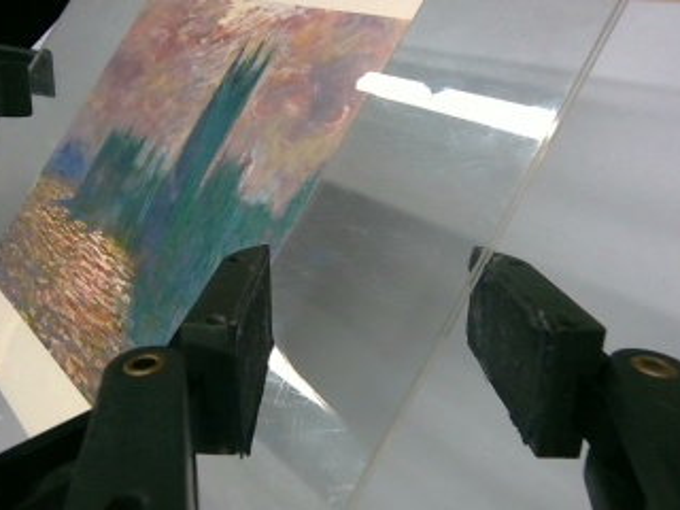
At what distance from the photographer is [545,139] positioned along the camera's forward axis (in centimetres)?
19.9

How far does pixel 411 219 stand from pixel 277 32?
0.094 meters

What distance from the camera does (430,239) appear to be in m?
0.198

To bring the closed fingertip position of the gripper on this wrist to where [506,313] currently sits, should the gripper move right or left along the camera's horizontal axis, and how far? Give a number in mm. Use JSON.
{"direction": "right", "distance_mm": 22}

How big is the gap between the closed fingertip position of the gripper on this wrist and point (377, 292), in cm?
8.5

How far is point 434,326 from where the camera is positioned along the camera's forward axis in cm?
18.1

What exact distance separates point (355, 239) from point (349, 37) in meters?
0.090

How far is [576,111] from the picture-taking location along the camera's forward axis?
19.9 centimetres

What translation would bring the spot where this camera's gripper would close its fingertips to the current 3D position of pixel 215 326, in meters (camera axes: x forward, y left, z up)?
(-0.043, 0.026, -0.004)

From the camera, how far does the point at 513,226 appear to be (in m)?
0.187

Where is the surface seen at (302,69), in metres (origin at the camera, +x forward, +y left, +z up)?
(0.153, 0.012, 0.062)

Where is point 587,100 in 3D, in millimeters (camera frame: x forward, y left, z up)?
(199, -107, 66)

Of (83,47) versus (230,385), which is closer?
(230,385)

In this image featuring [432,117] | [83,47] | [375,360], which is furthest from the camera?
[83,47]

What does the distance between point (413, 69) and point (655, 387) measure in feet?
0.721

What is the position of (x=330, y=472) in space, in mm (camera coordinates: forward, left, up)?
(171, 4, -81)

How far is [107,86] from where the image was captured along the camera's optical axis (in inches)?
7.84

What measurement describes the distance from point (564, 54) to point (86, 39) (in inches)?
16.61

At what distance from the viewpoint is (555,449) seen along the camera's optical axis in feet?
0.239

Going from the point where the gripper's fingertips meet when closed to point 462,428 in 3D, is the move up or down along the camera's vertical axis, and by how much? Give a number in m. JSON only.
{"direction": "down", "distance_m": 0.054}

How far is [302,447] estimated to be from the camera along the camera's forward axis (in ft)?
0.587

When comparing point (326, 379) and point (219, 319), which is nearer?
point (219, 319)

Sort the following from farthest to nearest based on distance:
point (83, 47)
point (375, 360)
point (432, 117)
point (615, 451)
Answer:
1. point (83, 47)
2. point (432, 117)
3. point (375, 360)
4. point (615, 451)

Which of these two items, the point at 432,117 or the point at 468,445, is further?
the point at 432,117

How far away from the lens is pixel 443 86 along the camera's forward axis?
234mm

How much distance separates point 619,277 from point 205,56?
0.172 meters

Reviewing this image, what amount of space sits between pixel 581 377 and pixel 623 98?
17.1 cm
